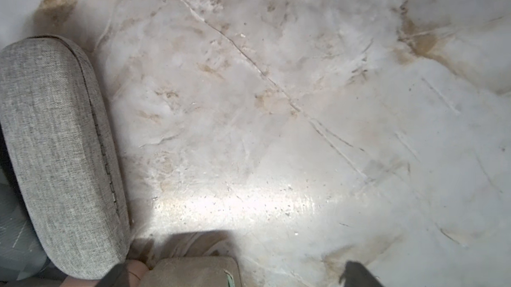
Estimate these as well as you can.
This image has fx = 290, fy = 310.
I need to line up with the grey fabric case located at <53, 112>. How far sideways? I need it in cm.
left: 11.1
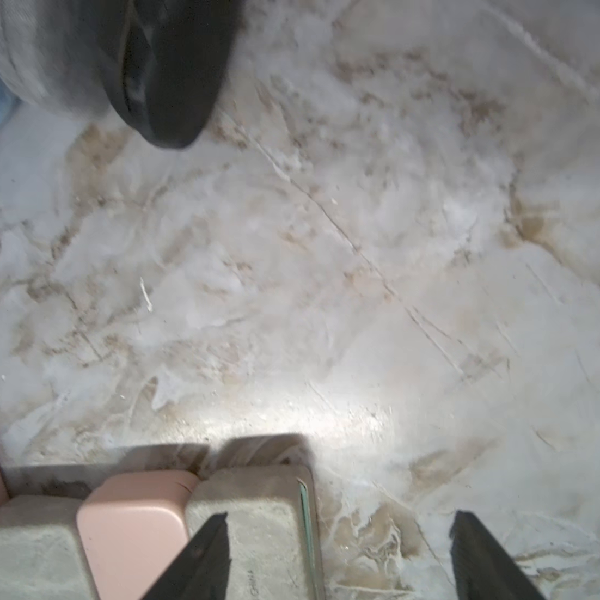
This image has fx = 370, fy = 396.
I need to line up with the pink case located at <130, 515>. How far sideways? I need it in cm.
left: 12.5
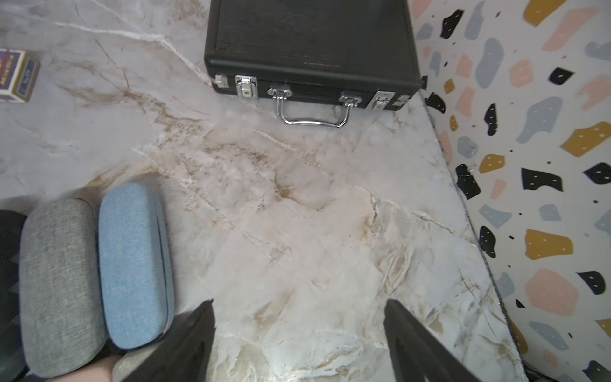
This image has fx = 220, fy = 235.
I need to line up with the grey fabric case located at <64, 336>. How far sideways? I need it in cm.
left: 22.3
